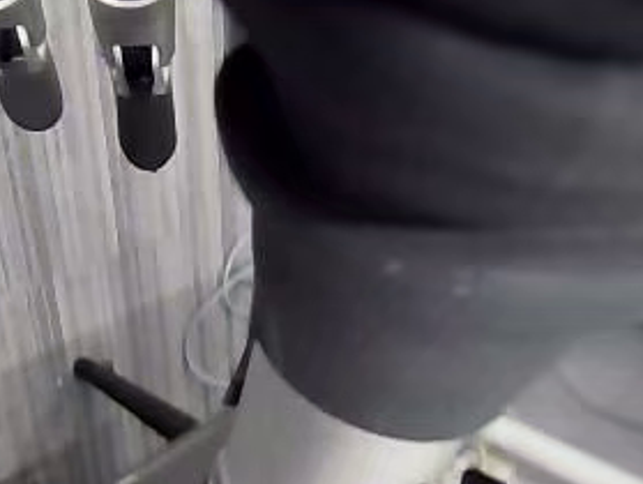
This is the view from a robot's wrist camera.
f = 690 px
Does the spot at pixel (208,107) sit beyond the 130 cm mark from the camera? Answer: No
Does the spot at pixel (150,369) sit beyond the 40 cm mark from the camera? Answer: Yes
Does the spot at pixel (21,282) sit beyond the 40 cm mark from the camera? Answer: Yes
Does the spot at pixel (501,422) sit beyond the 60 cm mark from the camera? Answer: Yes
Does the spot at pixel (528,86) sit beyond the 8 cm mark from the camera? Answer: No
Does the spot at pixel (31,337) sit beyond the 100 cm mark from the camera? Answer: No
